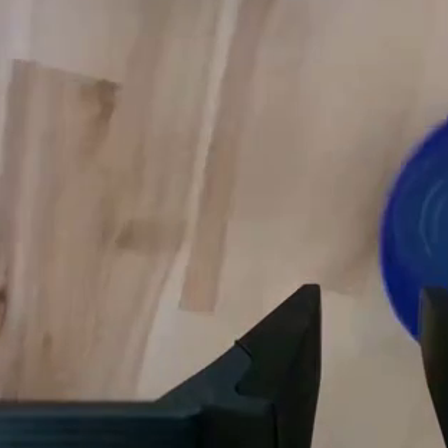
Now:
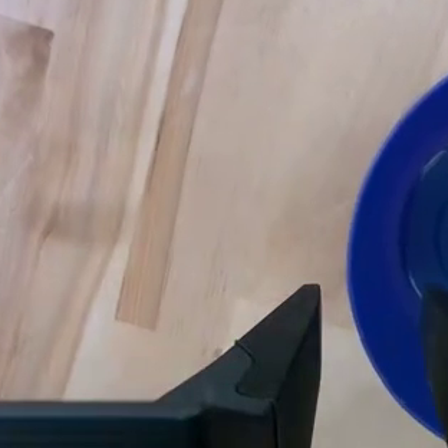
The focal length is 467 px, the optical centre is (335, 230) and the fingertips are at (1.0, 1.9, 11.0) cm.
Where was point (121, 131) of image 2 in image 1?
[178, 161]
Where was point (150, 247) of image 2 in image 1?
[206, 249]
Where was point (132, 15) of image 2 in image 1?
[184, 68]
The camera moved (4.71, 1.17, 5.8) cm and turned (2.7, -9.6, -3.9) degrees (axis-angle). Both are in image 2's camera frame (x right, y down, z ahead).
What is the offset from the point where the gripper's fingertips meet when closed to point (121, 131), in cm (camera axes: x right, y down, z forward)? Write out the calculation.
In image 1: (178, 161)
Lens distortion: small
Without the rotation = (178, 161) rotated by (-2.7, 9.6, 3.9) degrees = (266, 178)
Disparity in x = 266 - 121 = 145 px
Pixels from centre = 266 - 335 = -69 px
Depth = (focal length × move right - pixels from centre × move ahead) / disparity = (467 × 4.71 - (-69) × 5.8) / 145 = (2199.57 - (-400.2)) / 145 = 2599.77 / 145 = 17.9 cm
Right of the camera = (x - centre x) × depth / focal length = (121 - 335) × 17.9 / 467 = -8.2 cm
Down from the camera = (y - centre y) × depth / focal length = (131 - 230) × 17.9 / 467 = -3.8 cm
Offset = (right, down, depth) - fingertips = (-8.2, -3.8, 17.9) - (1.0, 1.9, 11.0) = (-9.2, -5.7, 6.9) cm
Would closing now pinch that exact spot? no
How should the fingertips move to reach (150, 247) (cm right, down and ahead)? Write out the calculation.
In image 1: (206, 249)
Lens distortion: small
Without the rotation = (206, 249) rotated by (-2.7, 9.6, 3.9) degrees = (285, 264)
Disparity in x = 285 - 150 = 135 px
Pixels from centre = 285 - 335 = -50 px
Depth = (focal length × move right - pixels from centre × move ahead) / disparity = (467 × 4.71 - (-50) × 5.8) / 135 = (2199.57 - (-290)) / 135 = 2489.57 / 135 = 18.4 cm
Right of the camera = (x - centre x) × depth / focal length = (150 - 335) × 18.4 / 467 = -7.3 cm
Down from the camera = (y - centre y) × depth / focal length = (247 - 230) × 18.4 / 467 = 0.7 cm
Offset = (right, down, depth) - fingertips = (-7.3, 0.7, 18.4) - (1.0, 1.9, 11.0) = (-8.3, -1.2, 7.4) cm
Would closing now pinch that exact spot? no
